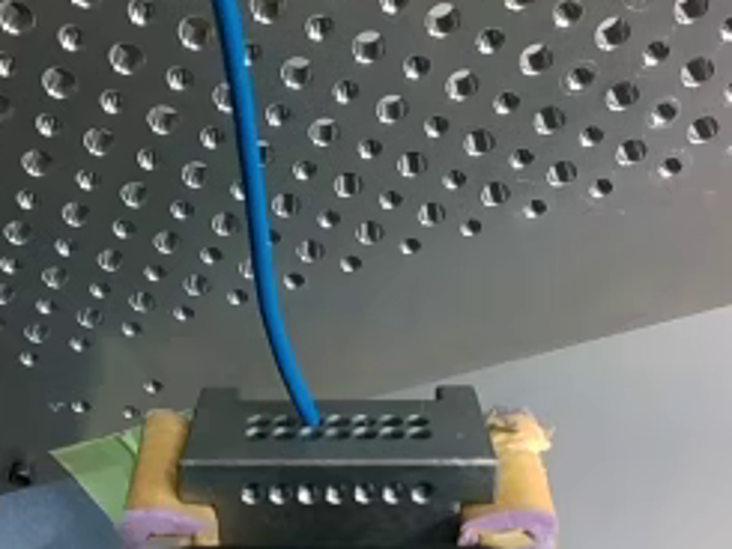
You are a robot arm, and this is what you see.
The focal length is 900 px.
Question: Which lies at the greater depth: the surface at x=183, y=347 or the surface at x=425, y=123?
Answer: The surface at x=183, y=347 is the more distant one.

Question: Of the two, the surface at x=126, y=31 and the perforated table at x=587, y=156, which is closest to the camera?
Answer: The surface at x=126, y=31, by the look of it.

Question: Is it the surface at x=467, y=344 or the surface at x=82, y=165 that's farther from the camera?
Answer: The surface at x=467, y=344, I'd say.

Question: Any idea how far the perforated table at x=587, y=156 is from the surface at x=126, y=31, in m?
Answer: That's roughly 0.134 metres.

